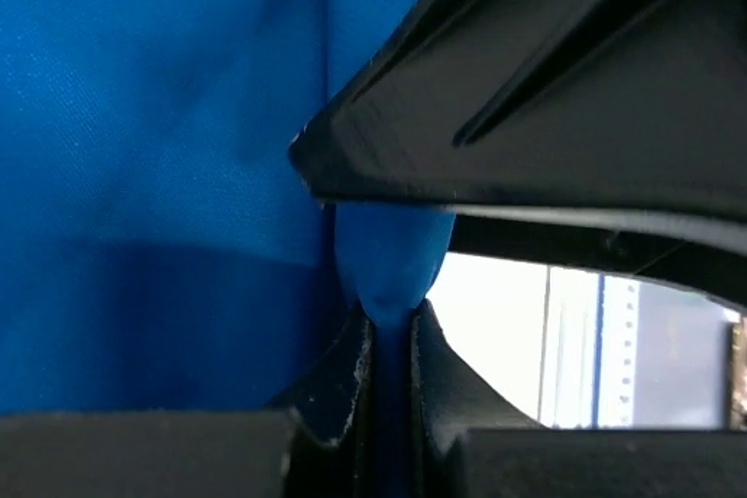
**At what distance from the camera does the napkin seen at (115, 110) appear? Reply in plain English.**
Maybe 10.3 cm.

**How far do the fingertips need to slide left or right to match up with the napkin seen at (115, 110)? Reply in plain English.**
Roughly 5.0 cm left for the napkin seen at (115, 110).

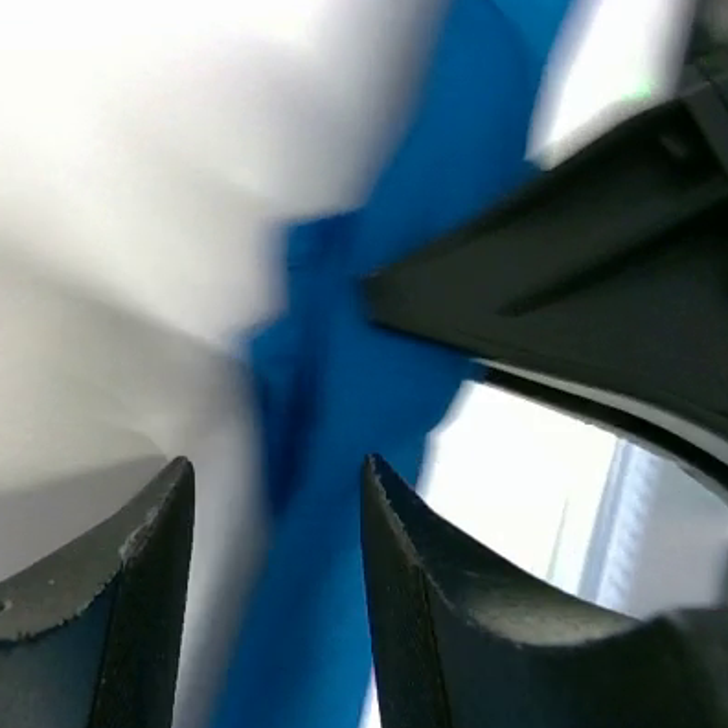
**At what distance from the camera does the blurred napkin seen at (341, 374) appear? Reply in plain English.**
Maybe 16.7 cm.

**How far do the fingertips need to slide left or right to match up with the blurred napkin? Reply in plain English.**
Roughly 1.6 cm right for the blurred napkin.

